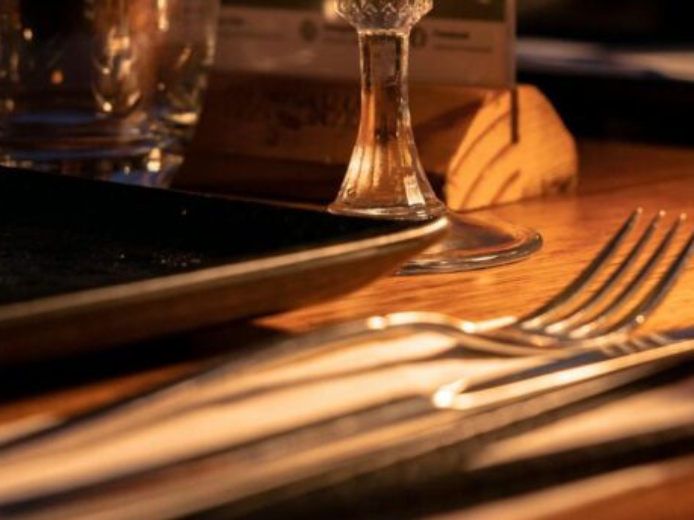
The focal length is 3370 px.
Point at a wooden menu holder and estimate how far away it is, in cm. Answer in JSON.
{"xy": [324, 132], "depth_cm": 93.3}
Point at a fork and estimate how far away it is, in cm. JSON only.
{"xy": [508, 334], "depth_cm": 67.6}
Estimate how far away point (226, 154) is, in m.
0.939
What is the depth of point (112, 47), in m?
0.903
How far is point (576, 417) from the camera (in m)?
0.644
